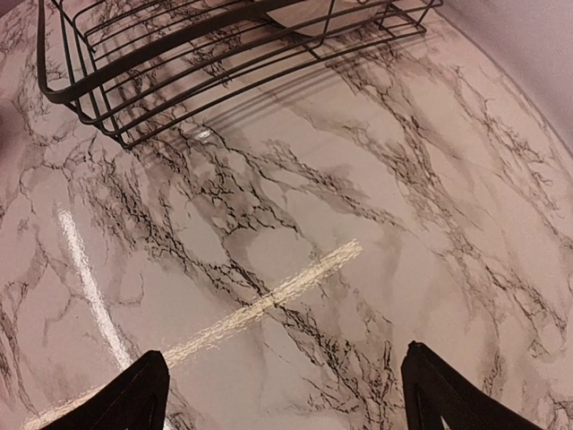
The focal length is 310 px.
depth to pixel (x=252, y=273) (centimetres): 21
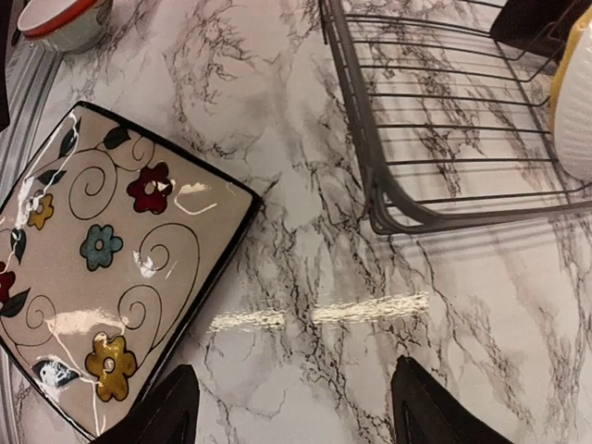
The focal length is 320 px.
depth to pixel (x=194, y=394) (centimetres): 9
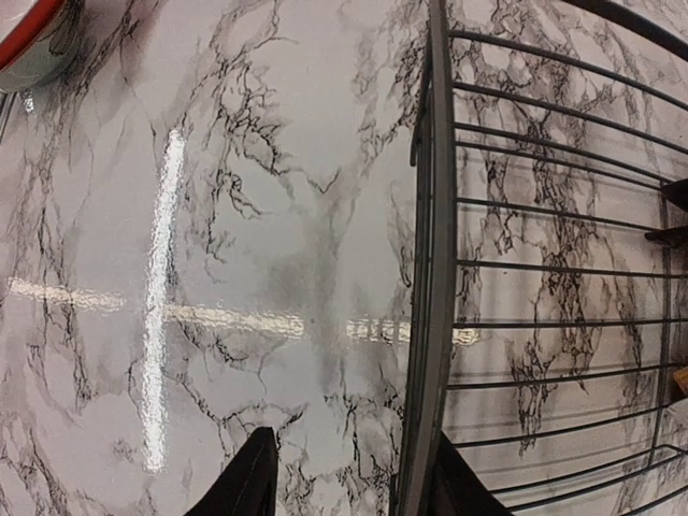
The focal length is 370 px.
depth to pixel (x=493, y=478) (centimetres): 18
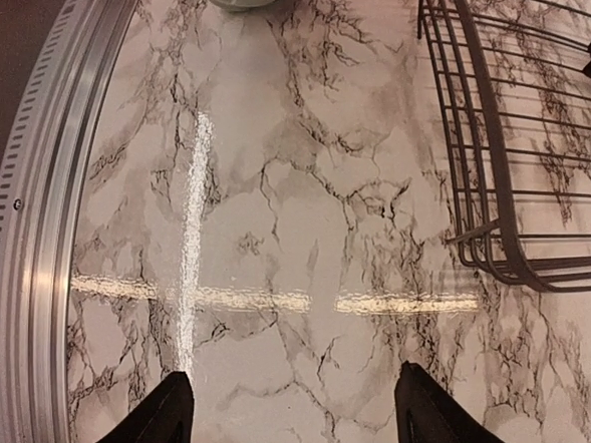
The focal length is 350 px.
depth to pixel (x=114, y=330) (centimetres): 22
